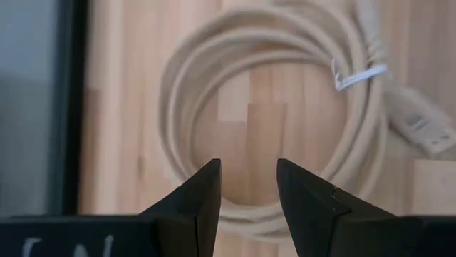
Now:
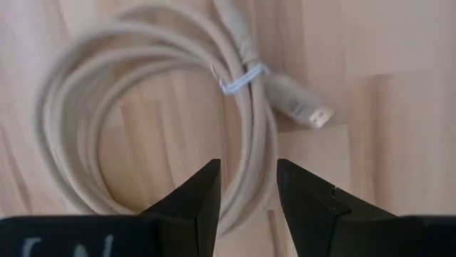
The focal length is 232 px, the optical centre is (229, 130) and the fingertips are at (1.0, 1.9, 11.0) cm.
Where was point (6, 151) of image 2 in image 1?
[138, 126]
